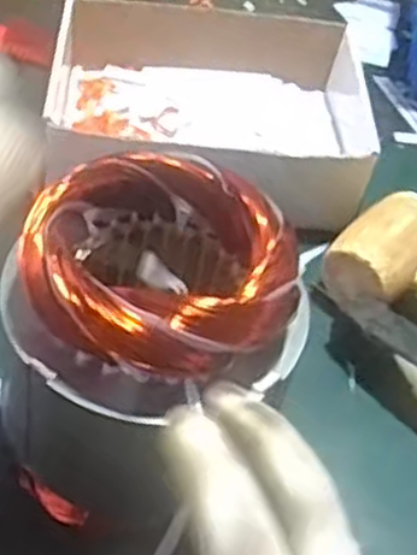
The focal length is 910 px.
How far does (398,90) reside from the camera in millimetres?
864

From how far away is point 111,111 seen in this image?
744mm

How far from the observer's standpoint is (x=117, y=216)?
1.578 ft

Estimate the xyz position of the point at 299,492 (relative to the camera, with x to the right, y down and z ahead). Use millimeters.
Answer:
(27, 64, 280)

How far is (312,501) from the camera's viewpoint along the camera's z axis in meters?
0.280

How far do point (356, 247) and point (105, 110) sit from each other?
254 mm

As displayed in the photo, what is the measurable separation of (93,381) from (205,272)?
9.6 cm

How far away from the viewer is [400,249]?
2.072 feet

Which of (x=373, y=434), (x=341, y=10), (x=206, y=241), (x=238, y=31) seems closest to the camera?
(x=206, y=241)

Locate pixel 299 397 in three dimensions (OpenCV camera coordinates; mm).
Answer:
(58, 76, 590)

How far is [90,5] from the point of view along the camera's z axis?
761mm

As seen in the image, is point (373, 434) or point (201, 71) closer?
point (373, 434)

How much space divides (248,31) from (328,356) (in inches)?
12.22

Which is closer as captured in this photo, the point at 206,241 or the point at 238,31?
the point at 206,241

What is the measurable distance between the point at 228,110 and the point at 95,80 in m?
0.118

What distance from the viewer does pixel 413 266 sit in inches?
25.03

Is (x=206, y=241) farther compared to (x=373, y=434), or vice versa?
(x=373, y=434)

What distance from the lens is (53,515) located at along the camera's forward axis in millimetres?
507

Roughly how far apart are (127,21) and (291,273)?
0.424 m

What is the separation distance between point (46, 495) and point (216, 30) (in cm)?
43.8

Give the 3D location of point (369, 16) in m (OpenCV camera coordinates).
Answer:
(0.169, -0.275, 0.940)

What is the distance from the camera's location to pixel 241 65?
0.789 meters

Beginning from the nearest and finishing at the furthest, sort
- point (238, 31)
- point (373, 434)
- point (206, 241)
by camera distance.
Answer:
point (206, 241) < point (373, 434) < point (238, 31)
